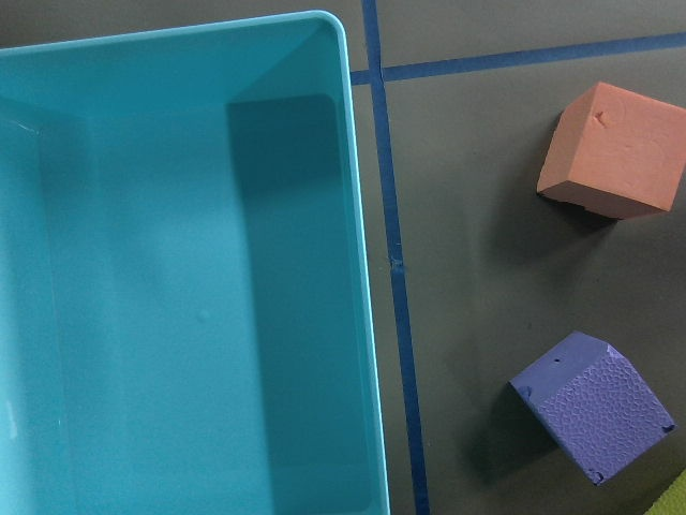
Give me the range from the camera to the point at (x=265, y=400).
36.0 cm.
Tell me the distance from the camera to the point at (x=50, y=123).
35.9 cm.
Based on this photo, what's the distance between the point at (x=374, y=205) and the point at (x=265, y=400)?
16.1 cm.
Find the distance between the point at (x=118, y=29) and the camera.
36.0 cm.
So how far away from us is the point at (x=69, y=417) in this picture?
36.6 cm.
